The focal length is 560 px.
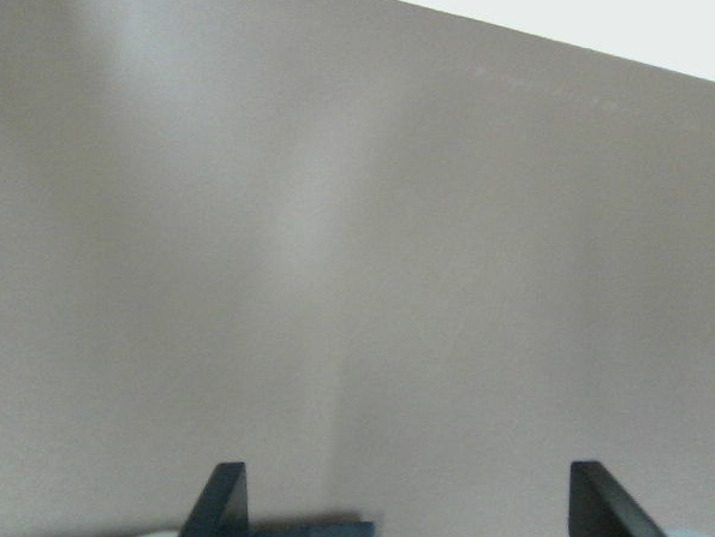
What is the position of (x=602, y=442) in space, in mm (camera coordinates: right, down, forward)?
(107, 76, 241)

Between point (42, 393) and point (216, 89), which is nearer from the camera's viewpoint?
point (42, 393)

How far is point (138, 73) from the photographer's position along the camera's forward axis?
0.900 ft

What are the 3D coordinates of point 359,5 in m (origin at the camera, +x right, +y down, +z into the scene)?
(0.001, -0.152, 0.321)

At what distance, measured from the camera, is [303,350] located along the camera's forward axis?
23.8 centimetres

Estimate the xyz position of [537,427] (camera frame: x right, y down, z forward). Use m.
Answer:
(0.078, 0.069, 0.240)

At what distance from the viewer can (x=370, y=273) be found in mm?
256

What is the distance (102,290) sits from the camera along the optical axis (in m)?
0.23

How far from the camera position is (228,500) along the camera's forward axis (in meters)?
0.12

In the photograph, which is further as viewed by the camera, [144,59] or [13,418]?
[144,59]

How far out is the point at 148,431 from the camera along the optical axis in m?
0.21

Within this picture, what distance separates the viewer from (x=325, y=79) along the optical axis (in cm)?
29.4

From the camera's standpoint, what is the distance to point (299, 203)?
0.865ft

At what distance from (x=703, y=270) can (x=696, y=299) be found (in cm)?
1.9

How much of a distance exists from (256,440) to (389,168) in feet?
0.47

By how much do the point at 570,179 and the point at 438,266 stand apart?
9.5 centimetres

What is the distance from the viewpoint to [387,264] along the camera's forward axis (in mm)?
259

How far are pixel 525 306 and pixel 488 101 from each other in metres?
0.12

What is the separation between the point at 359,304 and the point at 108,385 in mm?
107

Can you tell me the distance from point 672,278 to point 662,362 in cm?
4.7

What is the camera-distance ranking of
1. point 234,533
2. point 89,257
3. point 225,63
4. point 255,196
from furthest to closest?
point 225,63, point 255,196, point 89,257, point 234,533

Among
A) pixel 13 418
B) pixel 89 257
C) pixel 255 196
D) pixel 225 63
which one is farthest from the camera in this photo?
pixel 225 63

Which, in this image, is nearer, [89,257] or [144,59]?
[89,257]
